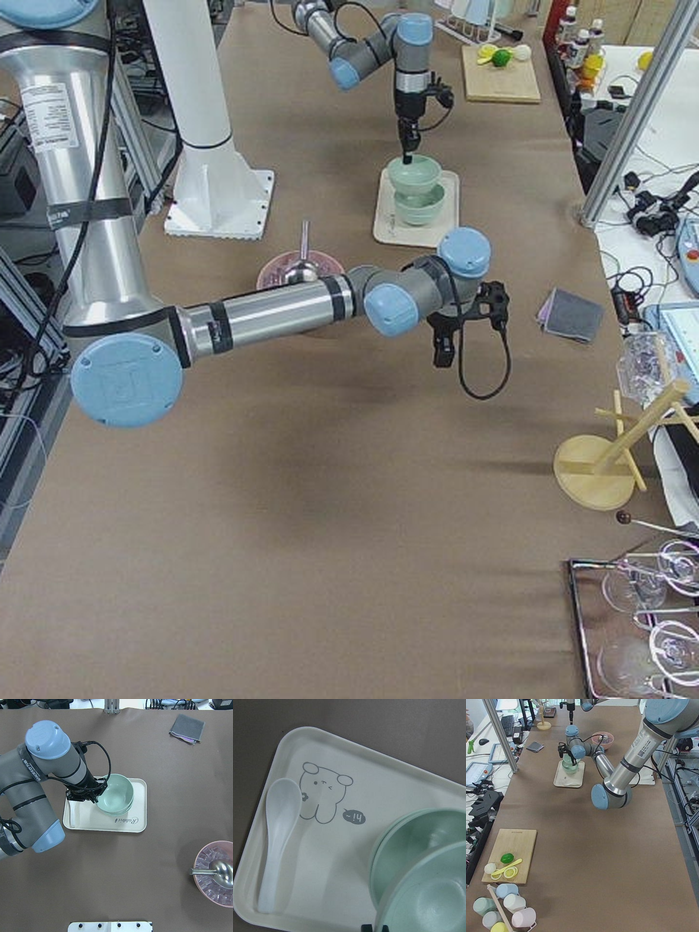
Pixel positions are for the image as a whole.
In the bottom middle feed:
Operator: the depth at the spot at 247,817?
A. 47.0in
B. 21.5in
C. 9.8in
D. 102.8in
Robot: C
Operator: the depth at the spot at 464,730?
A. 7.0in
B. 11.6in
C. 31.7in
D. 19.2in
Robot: B
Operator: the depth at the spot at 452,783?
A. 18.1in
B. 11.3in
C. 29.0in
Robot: B
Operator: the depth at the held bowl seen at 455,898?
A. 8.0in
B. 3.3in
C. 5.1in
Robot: A
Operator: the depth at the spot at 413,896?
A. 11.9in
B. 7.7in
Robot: B
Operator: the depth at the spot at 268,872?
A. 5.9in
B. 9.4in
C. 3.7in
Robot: B
